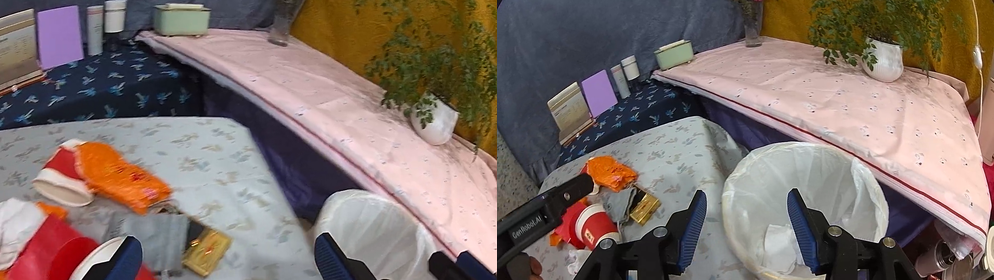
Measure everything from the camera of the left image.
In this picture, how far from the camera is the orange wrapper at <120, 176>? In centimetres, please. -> 27.8 cm
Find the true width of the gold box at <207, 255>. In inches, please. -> 1.6 in
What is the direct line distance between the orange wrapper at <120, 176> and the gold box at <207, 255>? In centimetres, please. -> 13.6 cm
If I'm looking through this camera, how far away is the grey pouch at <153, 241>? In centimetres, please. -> 24.6 cm
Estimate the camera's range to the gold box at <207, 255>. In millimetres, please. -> 247 mm
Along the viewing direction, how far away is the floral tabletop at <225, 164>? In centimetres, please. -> 38.3 cm
